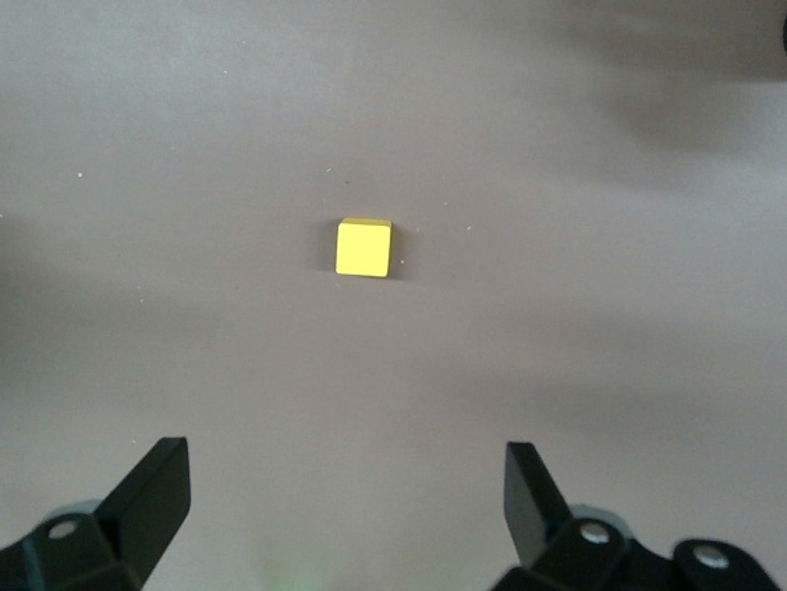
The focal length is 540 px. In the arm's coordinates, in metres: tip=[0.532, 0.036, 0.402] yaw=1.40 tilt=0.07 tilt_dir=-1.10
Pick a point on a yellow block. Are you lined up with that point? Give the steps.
Yellow block: pixel (364, 239)
Spot straight below the gripper: (395, 254)
Gap right in the image ~ -0.028 m
Gap up in the image ~ 0.023 m
Image right, in the arm's axes = (cos(yaw), sin(yaw)) = (cos(1.40), sin(1.40)) = (0.170, 0.985)
Image up, in the arm's axes = (-sin(yaw), cos(yaw)) = (-0.985, 0.170)
Move = gap right * image right + gap up * image up = -0.028 * (0.170, 0.985) + 0.023 * (-0.985, 0.170) = (-0.027, -0.024) m
Goal = tip + move = (0.532, 0.036) + (-0.027, -0.024) = (0.505, 0.012) m
Distance to move = sqrt((-0.027)**2 + (-0.024)**2) = 0.036 m
Lined up (within 0.02 m)? 0.036 >= 0.02, so no
